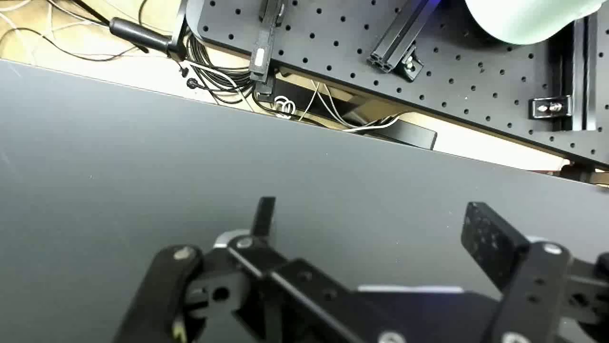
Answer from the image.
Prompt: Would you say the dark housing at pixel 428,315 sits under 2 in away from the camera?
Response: no

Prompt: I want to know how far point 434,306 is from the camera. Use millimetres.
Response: Roughly 90 mm.

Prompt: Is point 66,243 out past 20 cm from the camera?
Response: yes

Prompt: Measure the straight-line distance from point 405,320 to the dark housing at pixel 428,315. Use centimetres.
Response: Roughly 0.8 cm.

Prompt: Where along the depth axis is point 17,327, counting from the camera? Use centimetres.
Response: I'd estimate 42.5 cm.

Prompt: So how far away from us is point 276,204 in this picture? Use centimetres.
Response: It's 43.7 cm away.

